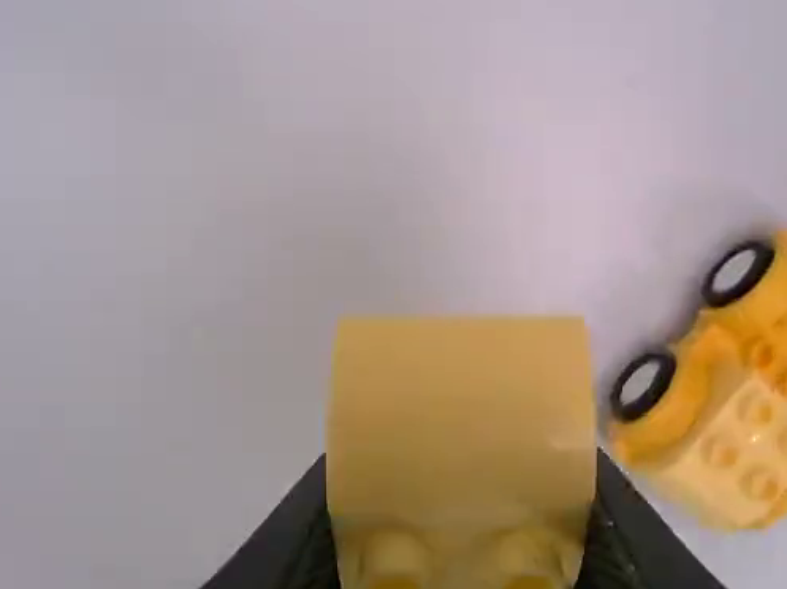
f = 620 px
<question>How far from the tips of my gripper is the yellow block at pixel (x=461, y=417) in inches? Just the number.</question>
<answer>1.0</answer>
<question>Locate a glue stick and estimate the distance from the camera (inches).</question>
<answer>Can't see any glue stick</answer>
